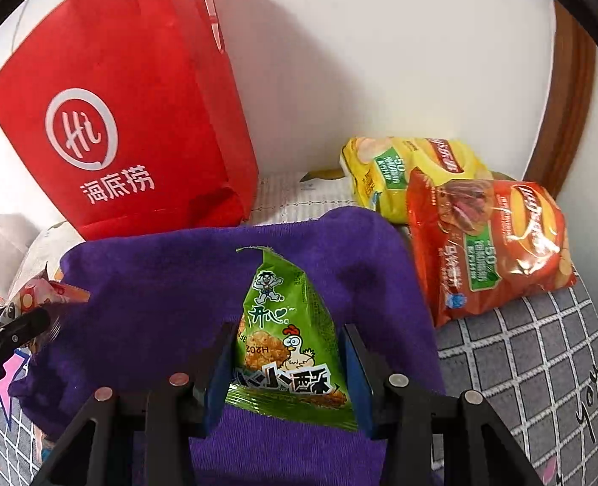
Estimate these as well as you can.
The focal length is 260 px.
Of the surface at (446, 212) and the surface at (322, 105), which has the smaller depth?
the surface at (446, 212)
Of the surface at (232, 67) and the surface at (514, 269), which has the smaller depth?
the surface at (514, 269)
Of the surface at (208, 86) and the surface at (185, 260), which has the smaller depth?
the surface at (208, 86)
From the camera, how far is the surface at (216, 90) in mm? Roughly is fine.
approx. 176 mm
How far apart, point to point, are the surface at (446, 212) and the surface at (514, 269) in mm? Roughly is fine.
approx. 75 mm
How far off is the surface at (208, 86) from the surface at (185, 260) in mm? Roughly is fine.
approx. 148 mm
